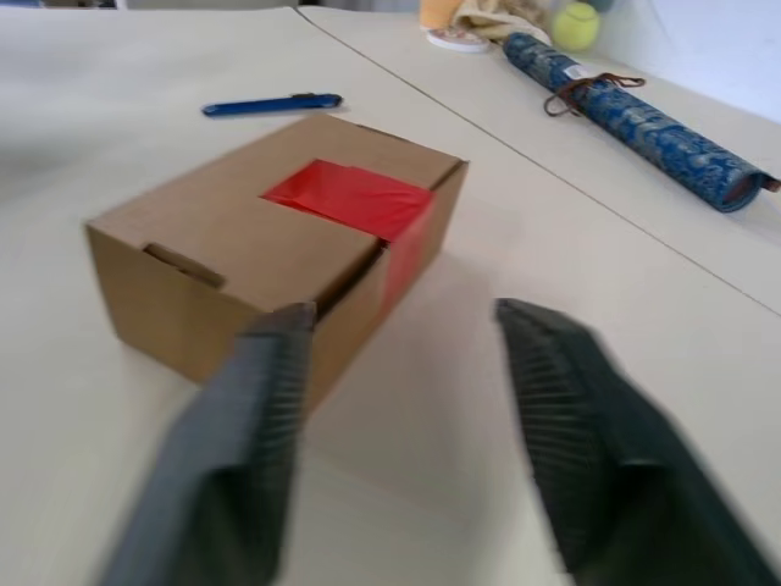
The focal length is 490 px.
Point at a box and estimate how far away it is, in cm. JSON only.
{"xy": [197, 256], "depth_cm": 15.3}
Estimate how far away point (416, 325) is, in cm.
21.9
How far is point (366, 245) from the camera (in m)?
0.171
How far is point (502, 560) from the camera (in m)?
0.141
